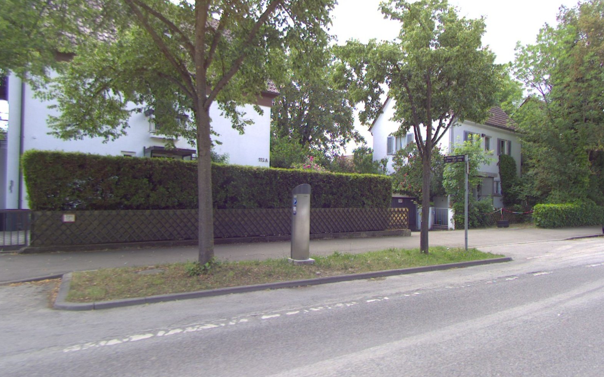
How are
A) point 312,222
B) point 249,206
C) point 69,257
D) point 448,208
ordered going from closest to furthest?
point 69,257 < point 249,206 < point 312,222 < point 448,208

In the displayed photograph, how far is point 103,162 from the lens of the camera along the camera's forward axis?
31.6ft

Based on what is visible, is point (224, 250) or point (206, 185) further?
point (224, 250)

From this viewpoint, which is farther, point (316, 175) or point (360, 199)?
point (360, 199)

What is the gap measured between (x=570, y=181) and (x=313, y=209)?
18.7 m

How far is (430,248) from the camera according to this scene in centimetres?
1007

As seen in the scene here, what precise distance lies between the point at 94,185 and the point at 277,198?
5.54 meters

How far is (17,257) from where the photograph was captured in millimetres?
8287

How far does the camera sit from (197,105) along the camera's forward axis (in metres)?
6.85

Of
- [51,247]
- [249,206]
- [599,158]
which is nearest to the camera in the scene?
[51,247]

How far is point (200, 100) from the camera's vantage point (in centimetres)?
687

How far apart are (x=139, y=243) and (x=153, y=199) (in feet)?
3.92

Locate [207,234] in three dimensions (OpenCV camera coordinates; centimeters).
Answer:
(-179, 85, 719)

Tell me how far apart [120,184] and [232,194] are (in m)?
3.10

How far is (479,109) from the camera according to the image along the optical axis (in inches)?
447

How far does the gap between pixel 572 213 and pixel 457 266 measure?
17940 millimetres

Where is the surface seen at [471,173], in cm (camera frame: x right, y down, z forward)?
(1154, -96, 2533)

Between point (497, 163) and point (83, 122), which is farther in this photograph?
point (497, 163)

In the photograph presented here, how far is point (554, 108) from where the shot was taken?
79.4 ft

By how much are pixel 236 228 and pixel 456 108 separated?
7103 millimetres

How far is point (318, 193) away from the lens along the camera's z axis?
13.2 meters

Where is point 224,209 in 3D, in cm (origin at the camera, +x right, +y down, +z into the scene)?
(-233, 60, 1138)

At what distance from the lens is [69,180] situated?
10261 millimetres
